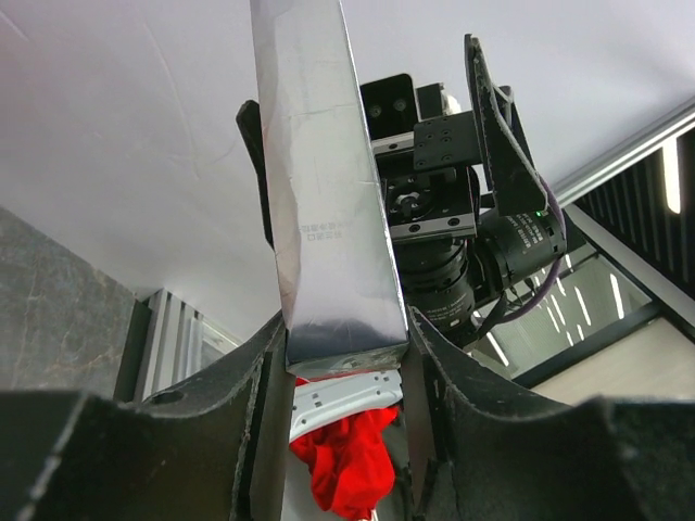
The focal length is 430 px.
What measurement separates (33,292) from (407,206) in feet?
1.545

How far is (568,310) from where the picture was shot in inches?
170.16

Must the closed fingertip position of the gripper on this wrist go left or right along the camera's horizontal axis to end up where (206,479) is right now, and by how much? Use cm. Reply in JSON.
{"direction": "left", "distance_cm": 1.8}

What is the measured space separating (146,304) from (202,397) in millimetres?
694

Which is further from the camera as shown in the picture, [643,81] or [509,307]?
[643,81]

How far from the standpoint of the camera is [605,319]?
164.46 inches

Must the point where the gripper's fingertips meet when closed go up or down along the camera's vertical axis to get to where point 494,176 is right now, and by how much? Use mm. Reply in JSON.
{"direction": "up", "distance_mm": 55}

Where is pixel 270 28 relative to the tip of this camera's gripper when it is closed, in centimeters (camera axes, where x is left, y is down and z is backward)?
(2.9, -10.5, -0.7)

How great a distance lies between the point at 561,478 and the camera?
0.038 metres

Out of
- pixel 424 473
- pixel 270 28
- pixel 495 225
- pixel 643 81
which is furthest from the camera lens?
pixel 643 81

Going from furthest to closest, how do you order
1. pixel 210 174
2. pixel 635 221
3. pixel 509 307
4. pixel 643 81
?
pixel 635 221
pixel 643 81
pixel 210 174
pixel 509 307

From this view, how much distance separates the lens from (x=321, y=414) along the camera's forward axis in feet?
1.592

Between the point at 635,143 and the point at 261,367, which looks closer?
the point at 261,367

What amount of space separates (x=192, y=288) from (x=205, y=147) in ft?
0.835

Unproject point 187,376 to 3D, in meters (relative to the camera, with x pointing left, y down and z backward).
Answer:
(0.246, 0.168, -0.626)

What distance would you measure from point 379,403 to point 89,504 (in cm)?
52.7

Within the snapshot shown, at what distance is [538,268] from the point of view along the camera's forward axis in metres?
0.299

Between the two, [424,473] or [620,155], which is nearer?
[424,473]

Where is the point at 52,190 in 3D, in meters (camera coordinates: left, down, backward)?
(0.388, -0.093, -0.542)

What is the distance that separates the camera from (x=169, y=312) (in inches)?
26.83

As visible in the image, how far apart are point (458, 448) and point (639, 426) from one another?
0.033 metres

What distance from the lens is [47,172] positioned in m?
0.528

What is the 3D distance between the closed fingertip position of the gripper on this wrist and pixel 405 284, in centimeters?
12.9

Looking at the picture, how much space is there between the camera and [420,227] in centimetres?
22.4

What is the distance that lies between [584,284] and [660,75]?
4153 mm

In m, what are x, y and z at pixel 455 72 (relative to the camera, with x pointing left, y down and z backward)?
(-0.142, -0.267, -0.592)

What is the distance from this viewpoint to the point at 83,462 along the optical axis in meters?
0.034
